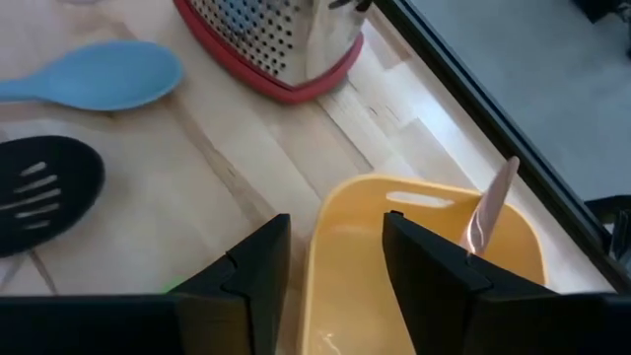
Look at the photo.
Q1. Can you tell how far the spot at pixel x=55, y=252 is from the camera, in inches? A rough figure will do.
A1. 8 in

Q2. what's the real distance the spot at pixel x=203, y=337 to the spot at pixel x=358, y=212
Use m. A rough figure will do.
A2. 0.19 m

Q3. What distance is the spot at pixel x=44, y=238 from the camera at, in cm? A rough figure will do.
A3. 19 cm

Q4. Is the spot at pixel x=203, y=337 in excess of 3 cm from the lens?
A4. Yes

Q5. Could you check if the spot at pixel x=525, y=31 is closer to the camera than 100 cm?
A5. No

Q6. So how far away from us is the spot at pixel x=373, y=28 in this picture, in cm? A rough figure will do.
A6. 33 cm

